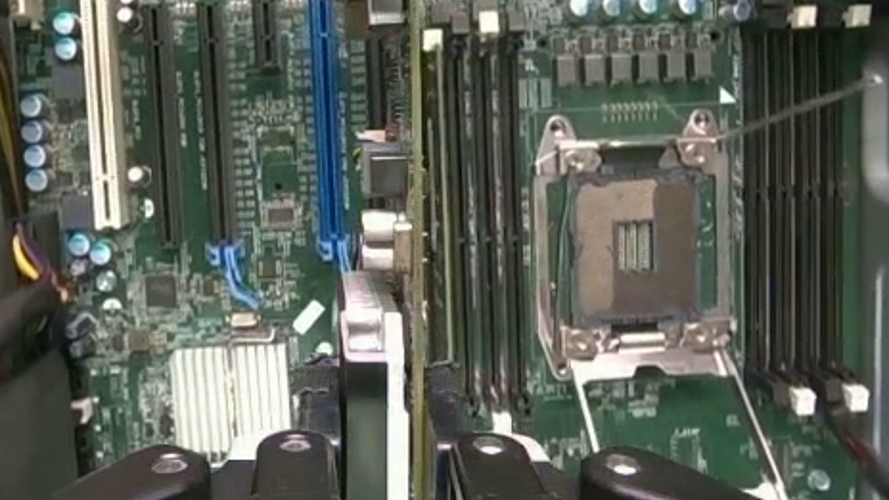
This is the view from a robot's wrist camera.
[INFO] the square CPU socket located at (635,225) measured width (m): 0.048
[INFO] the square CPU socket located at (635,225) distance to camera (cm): 29.1
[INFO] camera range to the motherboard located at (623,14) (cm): 28.5
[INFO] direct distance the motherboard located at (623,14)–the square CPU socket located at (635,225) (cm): 8.1
